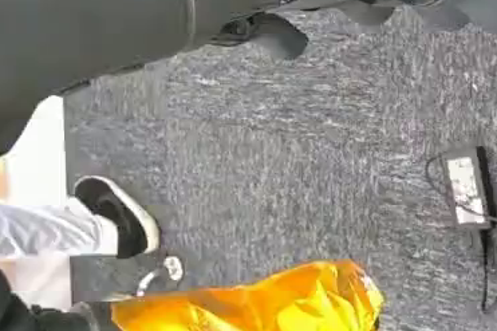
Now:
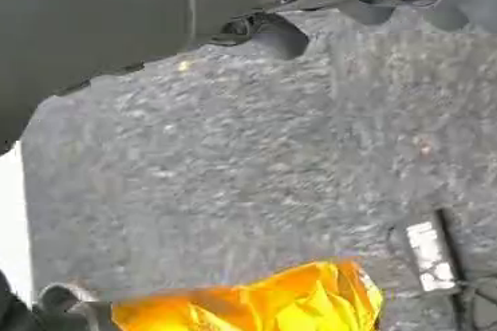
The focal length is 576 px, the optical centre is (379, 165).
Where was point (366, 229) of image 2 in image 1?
[404, 158]
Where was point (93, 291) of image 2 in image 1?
[125, 190]
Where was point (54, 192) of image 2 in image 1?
[93, 87]
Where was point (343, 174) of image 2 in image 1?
[388, 102]
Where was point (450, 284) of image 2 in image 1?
[482, 219]
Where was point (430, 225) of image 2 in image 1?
[469, 161]
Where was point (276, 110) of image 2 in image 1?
[327, 30]
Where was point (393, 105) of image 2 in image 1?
[447, 38]
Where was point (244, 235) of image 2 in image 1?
[281, 150]
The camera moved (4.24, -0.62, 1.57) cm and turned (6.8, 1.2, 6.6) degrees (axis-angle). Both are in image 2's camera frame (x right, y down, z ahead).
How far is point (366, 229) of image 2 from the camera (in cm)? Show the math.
Match in image 1: (404, 158)
Lens distortion: small
Without the rotation = (404, 158) rotated by (-6.8, -1.2, -6.6) degrees = (395, 224)
Shift in x = 395 − 366 = 29 px
Pixels from centre = 395 − 379 = 16 px
Depth = (focal length × move right − pixels from centre × move ahead) ÷ shift = (576 × 4.24 − 16 × 1.57) ÷ 29 = (2442.24 − 25.12) ÷ 29 = 2417.12 ÷ 29 = 83.3 cm
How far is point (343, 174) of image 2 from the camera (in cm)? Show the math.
Match in image 1: (388, 102)
Lens distortion: small
Without the rotation = (388, 102) rotated by (-6.8, -1.2, -6.6) degrees = (373, 171)
Shift in x = 373 − 343 = 30 px
Pixels from centre = 373 − 379 = -6 px
Depth = (focal length × move right − pixels from centre × move ahead) ÷ shift = (576 × 4.24 − (-6) × 1.57) ÷ 30 = (2442.24 − (-9.42)) ÷ 30 = 2451.66 ÷ 30 = 81.7 cm
